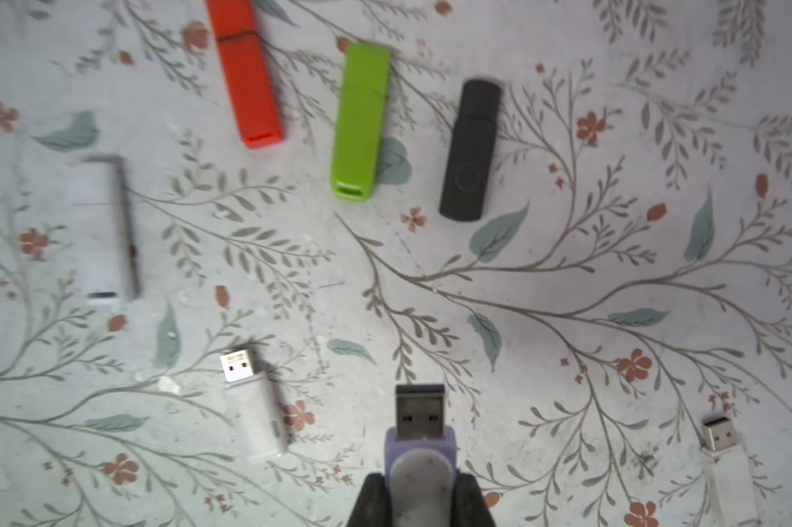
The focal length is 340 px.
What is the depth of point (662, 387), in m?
0.170
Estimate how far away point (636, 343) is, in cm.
16.7
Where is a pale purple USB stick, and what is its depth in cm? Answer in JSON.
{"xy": [420, 456], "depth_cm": 8.5}
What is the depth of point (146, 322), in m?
0.158
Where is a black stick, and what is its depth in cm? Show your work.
Position in the image: (469, 151)
Opposite edges: (450, 146), (493, 154)
Span in the image = √((493 − 450)² + (154 − 146)²) = 44 px
Real span ≈ 1.9 cm
Depth = focal length × real span / span in the image = 340 × 1.9 / 44 = 14.7 cm
